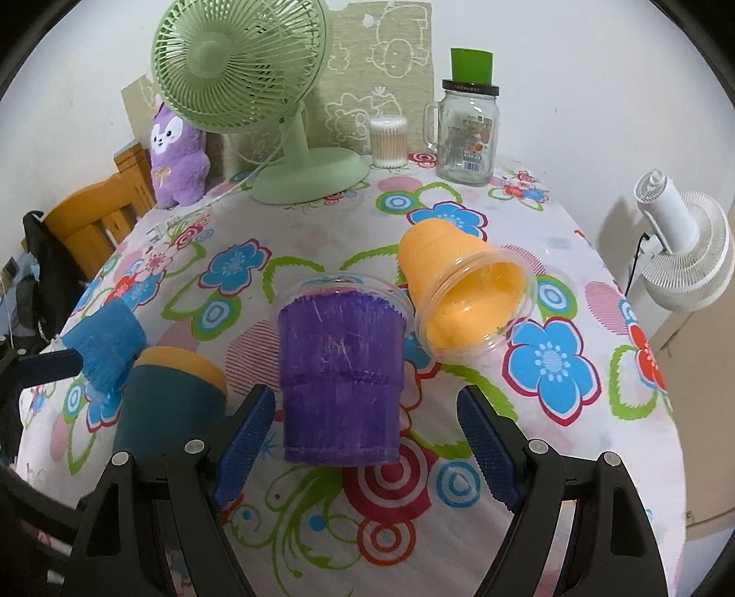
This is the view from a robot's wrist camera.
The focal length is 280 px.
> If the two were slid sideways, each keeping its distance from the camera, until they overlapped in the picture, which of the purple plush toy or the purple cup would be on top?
the purple cup
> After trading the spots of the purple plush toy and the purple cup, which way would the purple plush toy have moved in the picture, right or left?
right
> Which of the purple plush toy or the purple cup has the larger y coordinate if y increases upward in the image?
the purple plush toy
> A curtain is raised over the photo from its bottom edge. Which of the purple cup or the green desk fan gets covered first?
the purple cup
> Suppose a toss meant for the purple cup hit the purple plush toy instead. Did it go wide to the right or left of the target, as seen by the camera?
left
